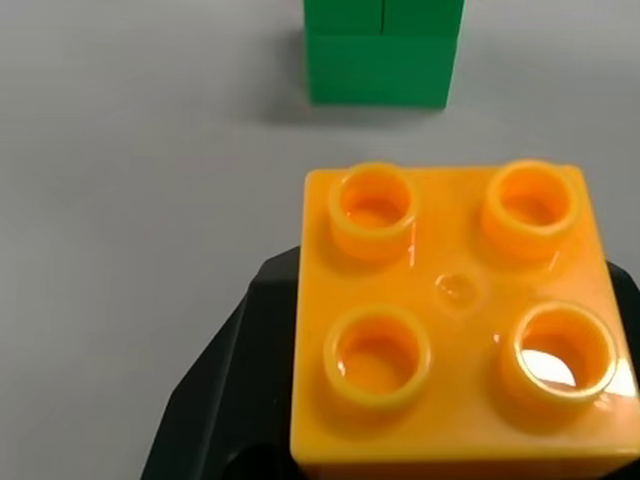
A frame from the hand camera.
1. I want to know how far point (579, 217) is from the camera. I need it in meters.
approximately 0.064 meters
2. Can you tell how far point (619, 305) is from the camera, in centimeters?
approximately 7.5 centimeters
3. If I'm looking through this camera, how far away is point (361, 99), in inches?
approximately 5.7 inches
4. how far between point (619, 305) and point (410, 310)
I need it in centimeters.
approximately 3.3 centimeters
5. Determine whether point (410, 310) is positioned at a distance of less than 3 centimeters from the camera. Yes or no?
no
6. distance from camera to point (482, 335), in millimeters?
approximately 61 millimeters
